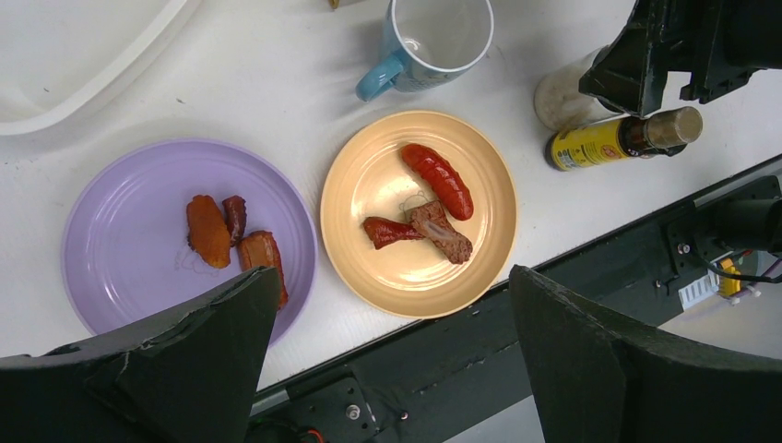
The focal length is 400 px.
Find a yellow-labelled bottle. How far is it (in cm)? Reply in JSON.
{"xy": [628, 137], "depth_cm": 34.1}
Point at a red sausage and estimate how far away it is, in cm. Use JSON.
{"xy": [421, 159], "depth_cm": 38.2}
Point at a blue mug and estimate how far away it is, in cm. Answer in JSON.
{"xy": [438, 31], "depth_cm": 36.4}
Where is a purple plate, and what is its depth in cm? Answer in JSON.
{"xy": [134, 271], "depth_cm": 33.9}
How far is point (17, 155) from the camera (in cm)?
32.0
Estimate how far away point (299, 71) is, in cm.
37.4
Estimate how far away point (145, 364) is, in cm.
7.2
